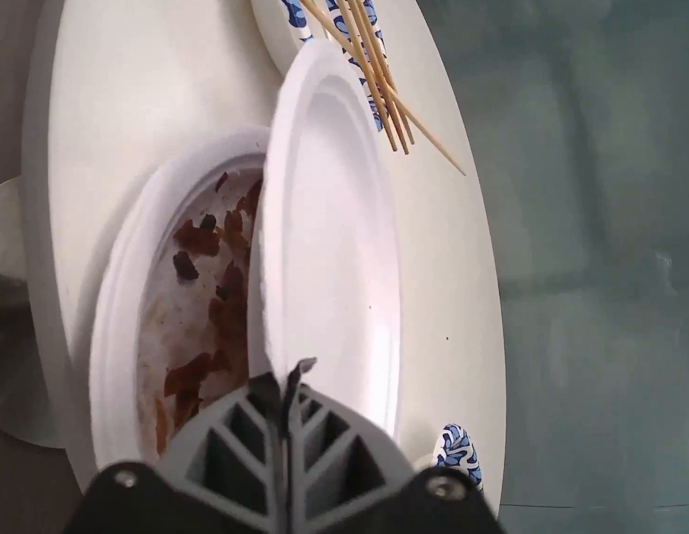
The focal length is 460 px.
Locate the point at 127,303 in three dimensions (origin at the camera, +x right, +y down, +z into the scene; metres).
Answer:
(-0.072, 0.012, 0.146)

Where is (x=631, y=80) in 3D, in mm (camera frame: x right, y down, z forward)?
(620, -395, 946)

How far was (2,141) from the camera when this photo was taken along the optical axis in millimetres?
793

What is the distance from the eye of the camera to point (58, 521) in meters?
0.777

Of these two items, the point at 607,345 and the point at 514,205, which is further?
the point at 514,205

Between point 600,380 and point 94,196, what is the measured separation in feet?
3.176

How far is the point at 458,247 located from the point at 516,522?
618 millimetres

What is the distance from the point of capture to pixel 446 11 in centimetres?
118.8

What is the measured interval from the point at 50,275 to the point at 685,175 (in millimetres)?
1081

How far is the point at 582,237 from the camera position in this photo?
95.1 centimetres

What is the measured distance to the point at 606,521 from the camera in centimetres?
82.7

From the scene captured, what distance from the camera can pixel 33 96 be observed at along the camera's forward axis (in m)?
0.157

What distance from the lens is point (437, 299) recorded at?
546 millimetres

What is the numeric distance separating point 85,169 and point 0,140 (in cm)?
88.4

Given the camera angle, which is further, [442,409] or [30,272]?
[442,409]

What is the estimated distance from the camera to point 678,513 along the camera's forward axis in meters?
0.769

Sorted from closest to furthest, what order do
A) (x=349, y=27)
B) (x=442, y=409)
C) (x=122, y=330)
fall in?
(x=122, y=330), (x=349, y=27), (x=442, y=409)

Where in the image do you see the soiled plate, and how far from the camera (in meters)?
(201, 302), 0.204 meters
